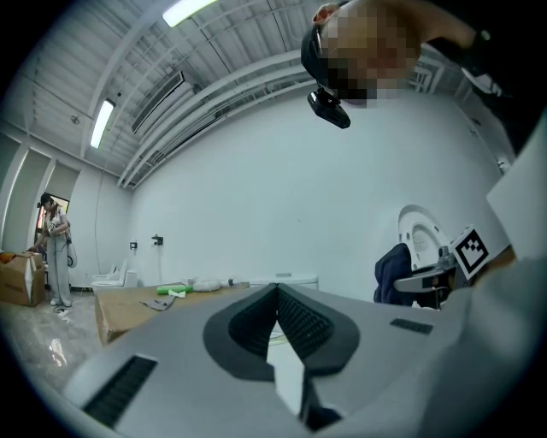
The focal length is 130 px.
Q: Any idea how far the surface at x=181, y=154 is from the surface at x=297, y=102? (in centimetres) No need to be exact.
A: approx. 176 centimeters
Q: Measure the surface at x=163, y=182 to the surface at x=342, y=270, straight line. (in centimetres) No need to be exact.
A: approx. 249 centimeters
Q: I'd like to know which is nearer the camera: the surface at x=280, y=147 or the surface at x=364, y=226.
A: the surface at x=364, y=226
